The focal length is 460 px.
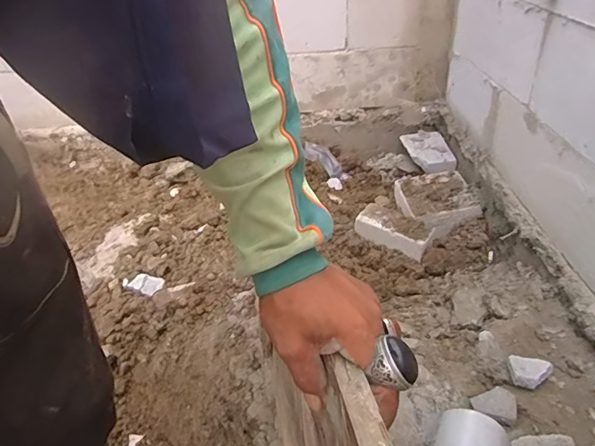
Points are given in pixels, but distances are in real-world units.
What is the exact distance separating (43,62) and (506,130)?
115.3 cm

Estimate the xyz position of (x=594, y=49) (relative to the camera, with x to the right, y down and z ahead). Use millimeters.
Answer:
(501, -293, 780)

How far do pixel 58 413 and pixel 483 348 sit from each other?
2.251 ft

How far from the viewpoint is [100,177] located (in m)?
1.593

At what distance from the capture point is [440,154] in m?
1.538

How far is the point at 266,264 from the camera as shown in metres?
0.347

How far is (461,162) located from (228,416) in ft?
3.473

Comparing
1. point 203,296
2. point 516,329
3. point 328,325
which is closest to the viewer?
point 328,325

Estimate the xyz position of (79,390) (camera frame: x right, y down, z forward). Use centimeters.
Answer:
(-24.1, 18.5, 51.1)

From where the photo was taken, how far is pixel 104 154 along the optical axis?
1708 mm

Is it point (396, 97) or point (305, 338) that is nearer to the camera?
point (305, 338)

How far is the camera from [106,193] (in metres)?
1.488

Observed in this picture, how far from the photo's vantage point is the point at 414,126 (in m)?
1.630

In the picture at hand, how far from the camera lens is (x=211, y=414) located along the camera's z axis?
0.867 m

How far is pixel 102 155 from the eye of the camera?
169.6cm

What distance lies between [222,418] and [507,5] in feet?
3.623

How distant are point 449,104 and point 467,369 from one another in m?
1.010

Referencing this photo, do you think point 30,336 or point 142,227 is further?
point 142,227

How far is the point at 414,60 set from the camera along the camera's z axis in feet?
5.027

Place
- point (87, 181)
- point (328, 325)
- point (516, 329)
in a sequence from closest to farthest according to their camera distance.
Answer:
point (328, 325) → point (516, 329) → point (87, 181)

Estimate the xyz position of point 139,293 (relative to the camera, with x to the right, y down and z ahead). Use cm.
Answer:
(-35.9, 15.9, 104.8)

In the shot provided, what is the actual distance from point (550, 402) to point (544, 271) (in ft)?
1.020

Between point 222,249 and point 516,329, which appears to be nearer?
point 516,329
